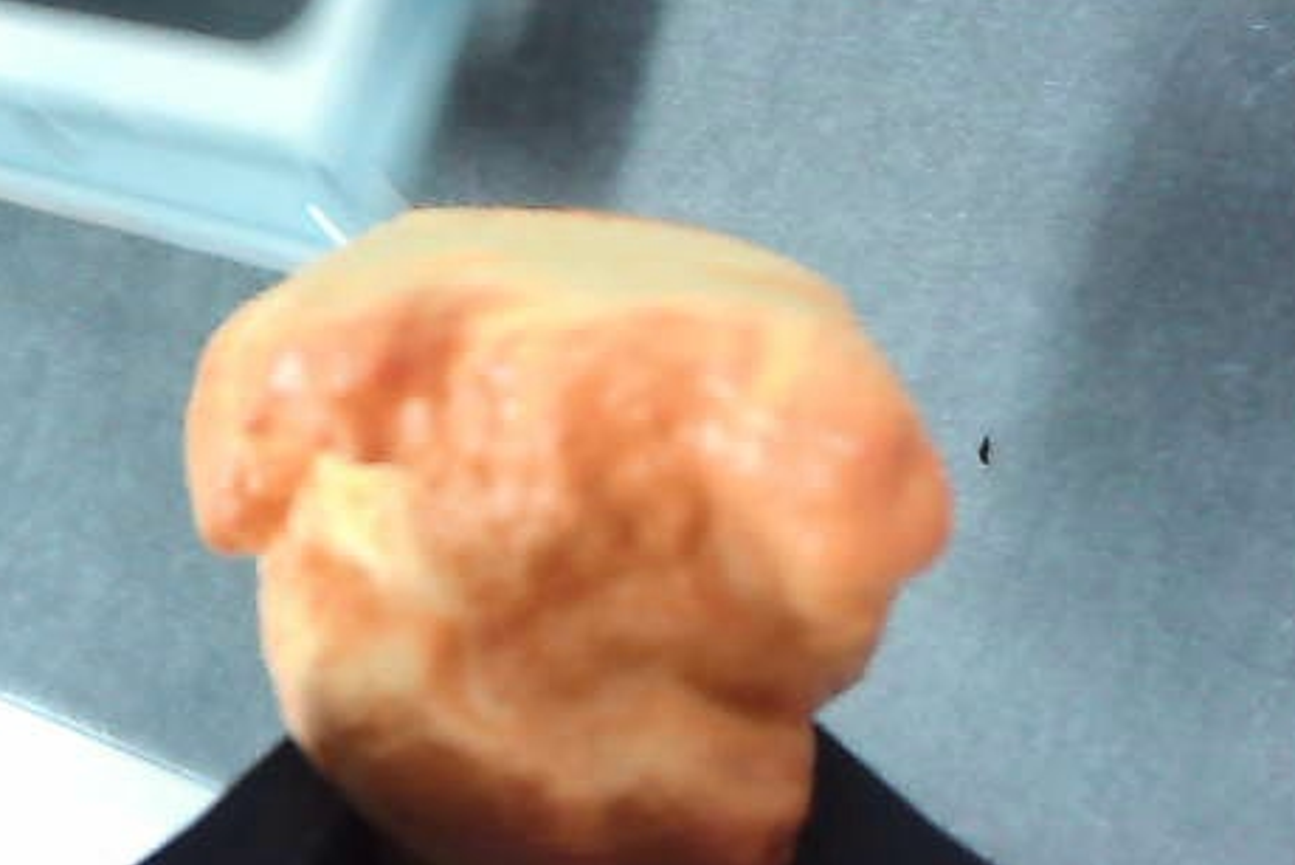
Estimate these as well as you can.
> Estimate the bread's real width, not how big it looks in the image.
Approx. 4.6cm
> i need the depth for the bread
Approx. 7.4cm
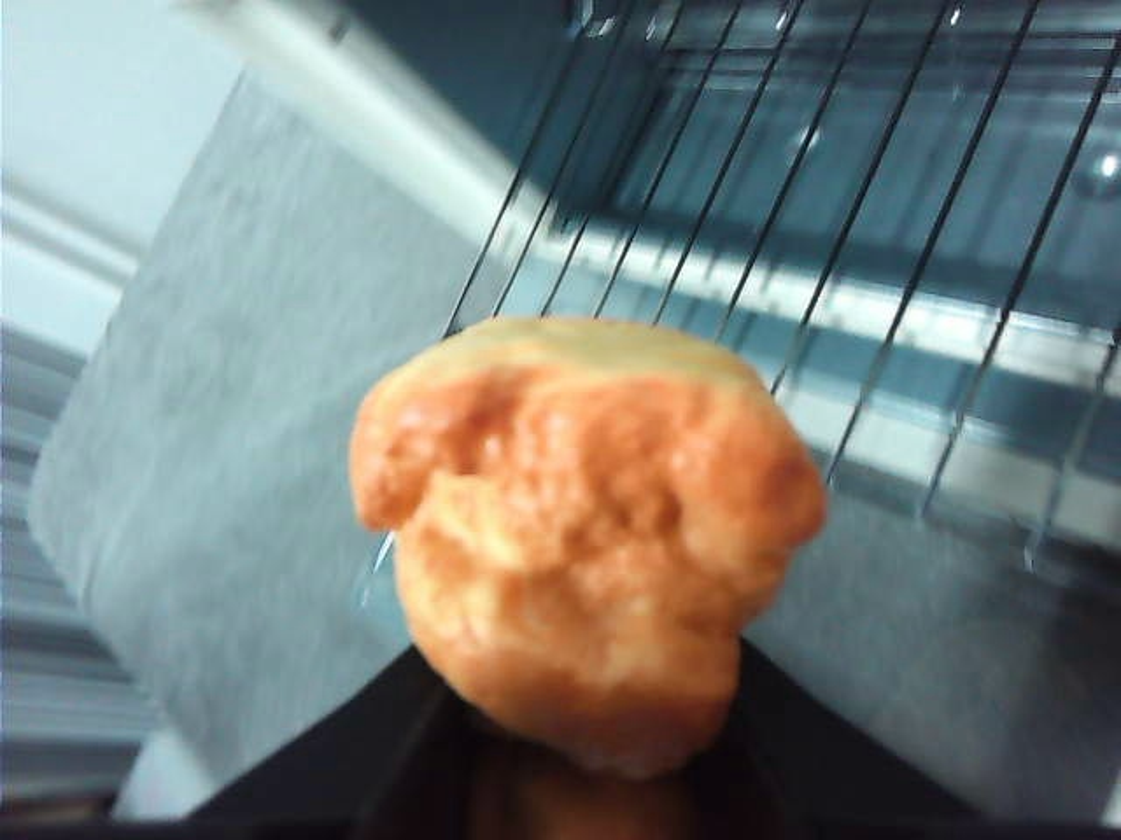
> i need the depth for the bread
Approx. 7.2cm
